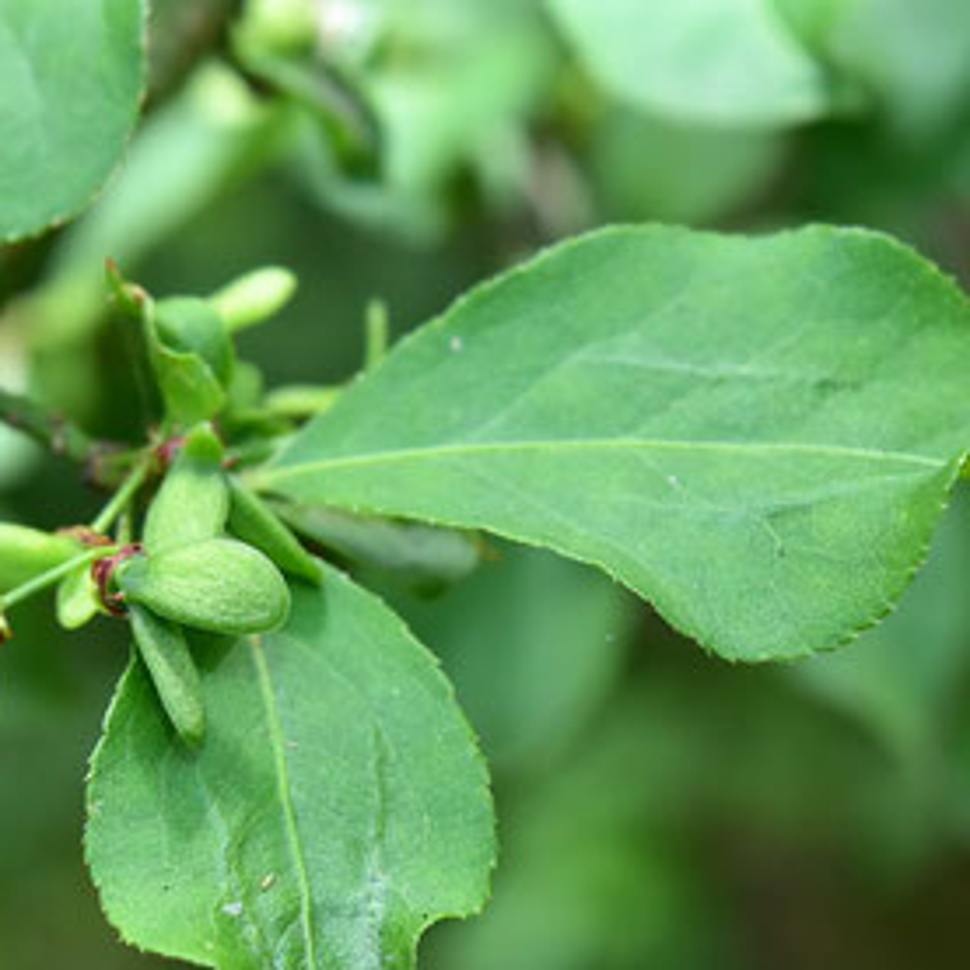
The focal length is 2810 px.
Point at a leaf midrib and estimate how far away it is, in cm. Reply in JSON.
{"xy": [604, 446], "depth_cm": 17.6}
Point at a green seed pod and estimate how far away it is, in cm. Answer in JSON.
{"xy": [208, 586], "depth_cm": 16.6}
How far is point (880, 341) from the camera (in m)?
0.17
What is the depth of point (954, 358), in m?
0.17
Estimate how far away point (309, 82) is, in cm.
23.4
